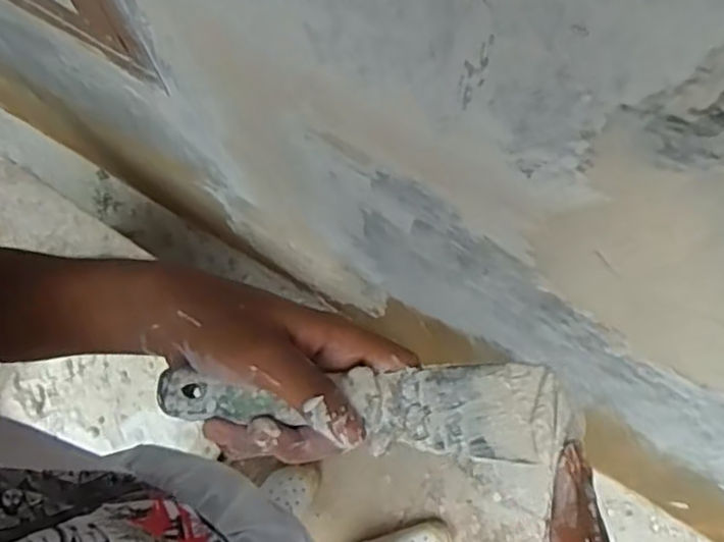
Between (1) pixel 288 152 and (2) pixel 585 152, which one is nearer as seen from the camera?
(2) pixel 585 152

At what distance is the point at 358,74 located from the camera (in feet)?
1.90

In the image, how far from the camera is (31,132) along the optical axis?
1.76m

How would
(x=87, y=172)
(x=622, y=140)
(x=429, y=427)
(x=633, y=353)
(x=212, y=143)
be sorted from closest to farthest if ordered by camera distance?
(x=429, y=427) → (x=622, y=140) → (x=633, y=353) → (x=212, y=143) → (x=87, y=172)

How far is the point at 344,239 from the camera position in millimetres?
1035

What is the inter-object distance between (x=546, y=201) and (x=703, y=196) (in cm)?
14.6

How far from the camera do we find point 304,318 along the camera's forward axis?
348 millimetres

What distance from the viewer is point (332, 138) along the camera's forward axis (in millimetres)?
732

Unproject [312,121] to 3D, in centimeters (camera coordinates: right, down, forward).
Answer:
(-5.1, -15.4, 72.5)

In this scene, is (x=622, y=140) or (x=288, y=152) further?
(x=288, y=152)

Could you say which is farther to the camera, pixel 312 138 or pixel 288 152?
pixel 288 152

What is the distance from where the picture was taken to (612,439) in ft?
3.97

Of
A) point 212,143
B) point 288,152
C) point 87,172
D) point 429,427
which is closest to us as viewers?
point 429,427

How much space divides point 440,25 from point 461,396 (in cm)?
25.0

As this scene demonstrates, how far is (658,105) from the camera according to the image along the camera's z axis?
0.40m

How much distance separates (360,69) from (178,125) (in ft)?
1.77

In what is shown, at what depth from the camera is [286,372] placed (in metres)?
0.33

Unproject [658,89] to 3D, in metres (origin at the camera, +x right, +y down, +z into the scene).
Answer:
(0.165, -0.101, 0.392)

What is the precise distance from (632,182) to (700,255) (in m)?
0.08

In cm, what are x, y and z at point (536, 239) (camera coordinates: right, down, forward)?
(16.4, -2.9, 66.1)

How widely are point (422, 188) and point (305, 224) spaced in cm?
40.2

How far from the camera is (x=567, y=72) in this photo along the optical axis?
0.42 metres

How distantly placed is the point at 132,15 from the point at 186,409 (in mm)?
567
